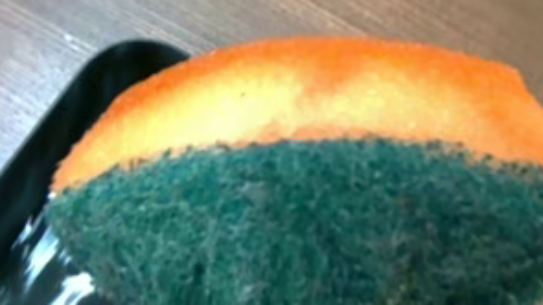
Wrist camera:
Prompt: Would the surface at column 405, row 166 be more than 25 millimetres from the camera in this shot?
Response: Yep.

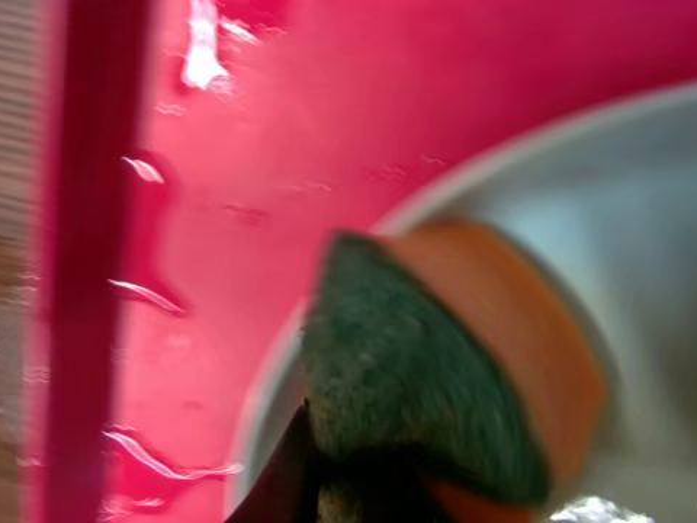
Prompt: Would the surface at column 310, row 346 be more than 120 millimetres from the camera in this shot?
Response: Nope.

